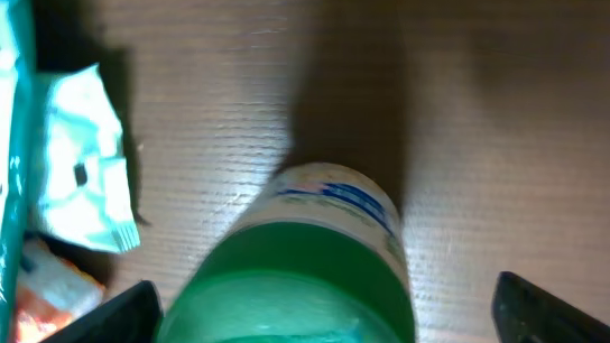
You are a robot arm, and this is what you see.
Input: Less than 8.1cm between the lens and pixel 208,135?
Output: No
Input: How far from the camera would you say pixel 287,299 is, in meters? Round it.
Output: About 0.08m
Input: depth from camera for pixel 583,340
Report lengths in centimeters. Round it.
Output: About 6cm
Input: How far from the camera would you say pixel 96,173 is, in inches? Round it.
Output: About 6in
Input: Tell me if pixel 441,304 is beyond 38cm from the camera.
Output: No
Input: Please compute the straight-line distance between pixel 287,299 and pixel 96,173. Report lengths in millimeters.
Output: About 122mm
